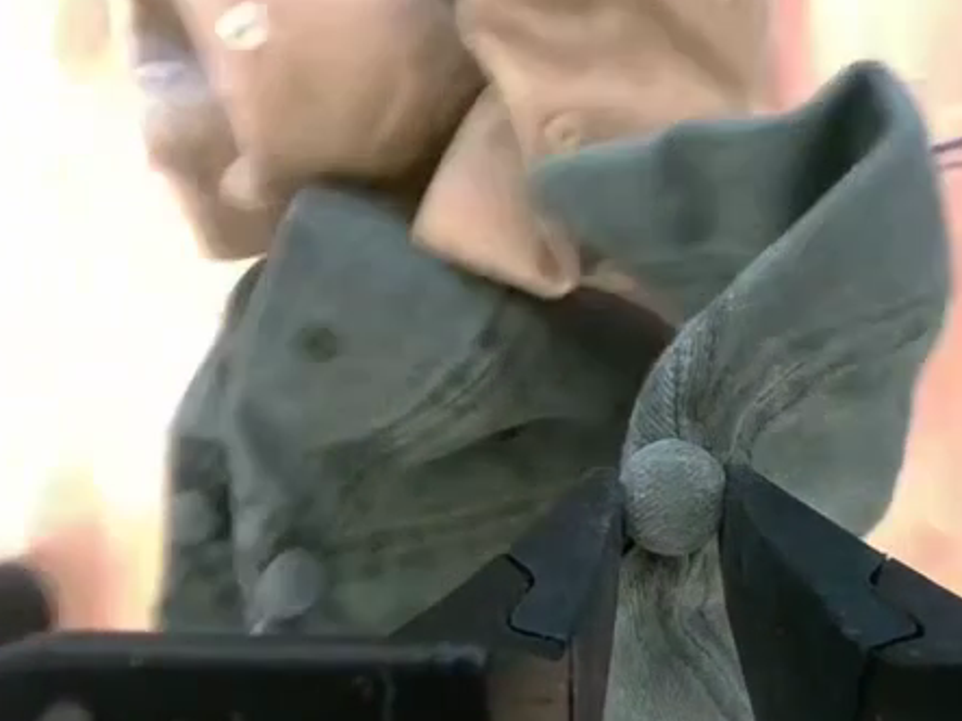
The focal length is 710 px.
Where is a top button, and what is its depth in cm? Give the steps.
Position in the image: (672, 498)
Opposite edges: (673, 439), (673, 557)
Apparent size = 557 - 439 = 118 px
Physical size ≈ 1.6 cm
Depth = focal length * physical size / apparent size = 710 * 1.6 / 118 = 9.6 cm
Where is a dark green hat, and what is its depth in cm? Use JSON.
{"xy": [798, 307], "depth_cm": 10.8}
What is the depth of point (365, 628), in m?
0.18
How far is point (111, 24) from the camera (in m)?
0.37
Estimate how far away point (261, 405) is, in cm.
16.3
